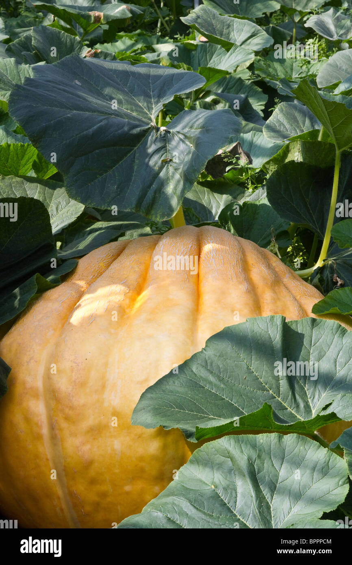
What's the distance to the pumpkin leaf located at <119, 131> from the camera position?
Answer: Depth: 1.69 m.
Report the depth value at the pumpkin stem located at <328, 224>.
Answer: It's roughly 1.85 m from the lens.
Distance between the point at <203, 360> and the point at <100, 386> please
Answer: It comes to 0.20 m.
Range to the point at <100, 386>?
Answer: 1.52 m, roughly.
How far is the point at <347, 301> from me, looking through this camera?
Answer: The point at <347, 301> sits about 1.60 m away.
If I'm looking through this camera, how far away is the point at <203, 360>?
Answer: I'd say 1.47 m.
